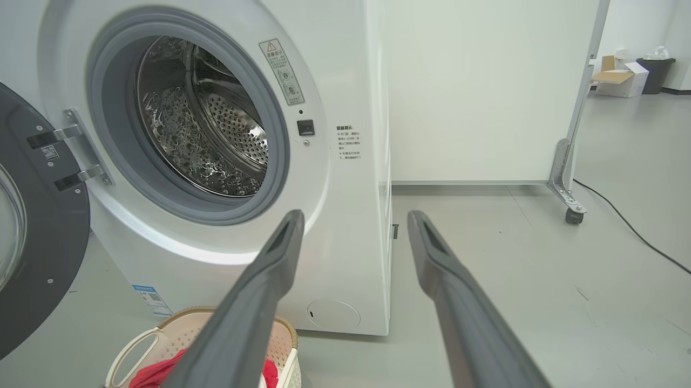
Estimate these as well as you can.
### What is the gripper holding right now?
The gripper isn't holding anything; its fingers are apart and empty.

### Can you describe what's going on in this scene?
A two-fingered gripper reaches toward a white front-loading washing machine with its round door swung open. A basket with something red inside sits on the floor in front of it. To the right are a white board on a wheeled stand and a grey floor, with a box and a dark bin in the far corner.

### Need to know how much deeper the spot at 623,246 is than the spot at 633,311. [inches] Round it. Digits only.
7

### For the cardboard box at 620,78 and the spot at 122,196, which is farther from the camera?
cardboard box at 620,78

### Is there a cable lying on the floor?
Yes, a dark cable runs across the floor on the right side.

